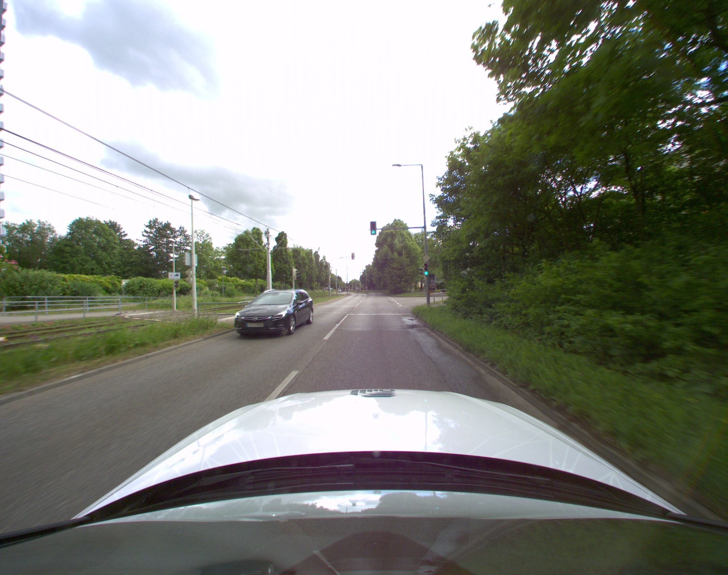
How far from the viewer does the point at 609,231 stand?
10.3 m

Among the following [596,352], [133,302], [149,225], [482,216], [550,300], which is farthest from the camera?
[149,225]

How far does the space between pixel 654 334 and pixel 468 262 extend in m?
11.8

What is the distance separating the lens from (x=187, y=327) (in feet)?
27.5

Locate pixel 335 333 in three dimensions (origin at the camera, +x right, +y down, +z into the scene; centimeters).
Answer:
(-113, 157, 919)

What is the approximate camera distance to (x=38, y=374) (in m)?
4.44

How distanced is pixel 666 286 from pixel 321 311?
16.0m

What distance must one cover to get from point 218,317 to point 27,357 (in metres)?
5.39

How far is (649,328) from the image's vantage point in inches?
148

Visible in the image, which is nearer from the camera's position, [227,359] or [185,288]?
[227,359]

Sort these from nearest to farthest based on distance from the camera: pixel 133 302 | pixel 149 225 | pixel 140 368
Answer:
pixel 140 368
pixel 133 302
pixel 149 225

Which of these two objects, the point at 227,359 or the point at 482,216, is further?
the point at 482,216

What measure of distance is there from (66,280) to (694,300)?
31016 mm

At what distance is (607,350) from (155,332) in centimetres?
963

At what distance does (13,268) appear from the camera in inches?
669

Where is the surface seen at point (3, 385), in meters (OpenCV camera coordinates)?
(-5.30, 1.43, 3.95)

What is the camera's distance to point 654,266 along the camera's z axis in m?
4.68

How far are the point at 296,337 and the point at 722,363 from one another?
8380mm

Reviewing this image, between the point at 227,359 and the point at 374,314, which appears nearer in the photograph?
the point at 227,359

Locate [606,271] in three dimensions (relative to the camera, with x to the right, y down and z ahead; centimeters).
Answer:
(397, -24, 456)

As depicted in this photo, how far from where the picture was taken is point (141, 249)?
2981 inches

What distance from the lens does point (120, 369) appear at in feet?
17.1

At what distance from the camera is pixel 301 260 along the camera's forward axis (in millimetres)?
55814
